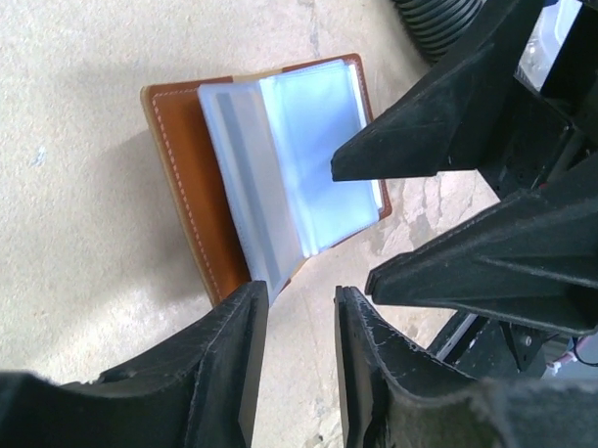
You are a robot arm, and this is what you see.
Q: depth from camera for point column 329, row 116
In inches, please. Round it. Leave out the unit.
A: 9
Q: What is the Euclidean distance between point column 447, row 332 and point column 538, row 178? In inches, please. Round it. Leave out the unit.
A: 8
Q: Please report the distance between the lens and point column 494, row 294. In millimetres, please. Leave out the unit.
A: 142
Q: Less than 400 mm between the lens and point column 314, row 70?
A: yep
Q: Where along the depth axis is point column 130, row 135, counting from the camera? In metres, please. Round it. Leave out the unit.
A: 0.18
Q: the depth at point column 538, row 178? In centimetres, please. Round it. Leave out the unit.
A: 17
